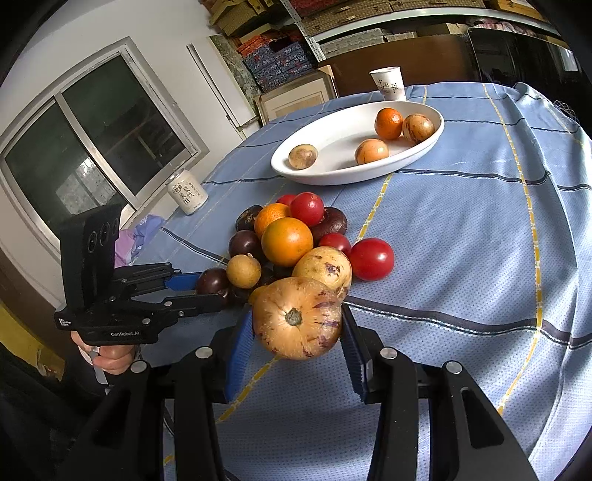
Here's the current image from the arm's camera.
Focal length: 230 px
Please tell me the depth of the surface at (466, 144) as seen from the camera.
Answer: Approx. 0.209 meters
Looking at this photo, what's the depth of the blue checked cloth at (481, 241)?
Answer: Approx. 0.135 meters
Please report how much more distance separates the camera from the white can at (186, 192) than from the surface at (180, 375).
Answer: Approx. 0.355 meters
